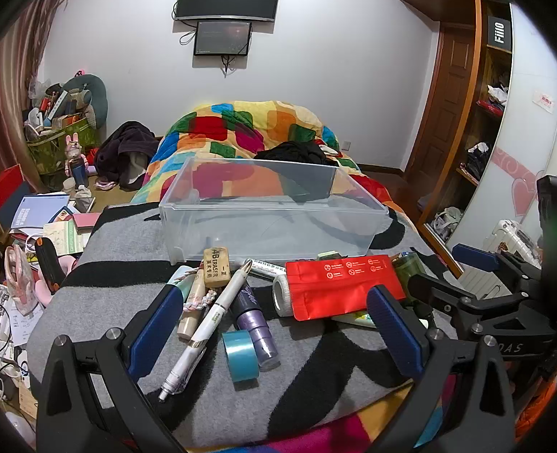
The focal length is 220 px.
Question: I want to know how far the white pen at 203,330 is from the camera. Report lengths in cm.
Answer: 14.9 centimeters or so.

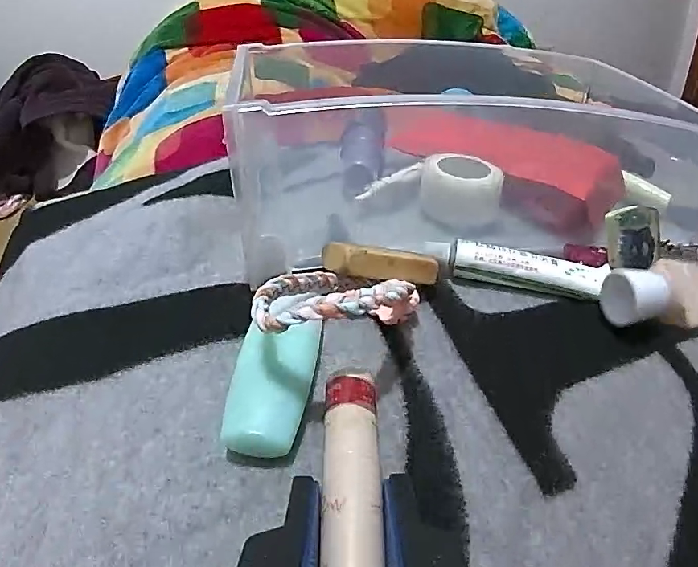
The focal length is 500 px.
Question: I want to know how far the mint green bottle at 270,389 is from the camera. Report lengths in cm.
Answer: 13.9 centimeters or so.

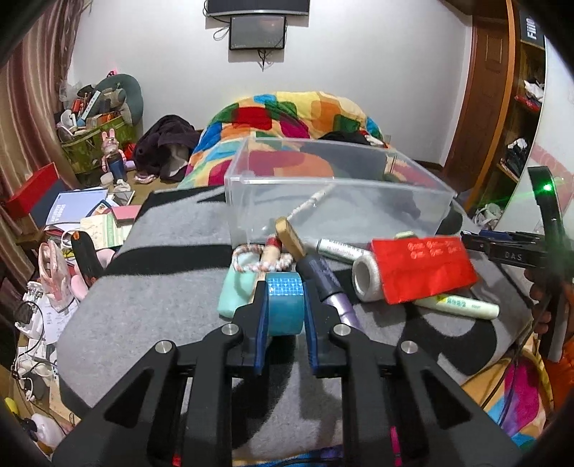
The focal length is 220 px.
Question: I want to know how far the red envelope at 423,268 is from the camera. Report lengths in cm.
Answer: 15.7 centimeters or so.

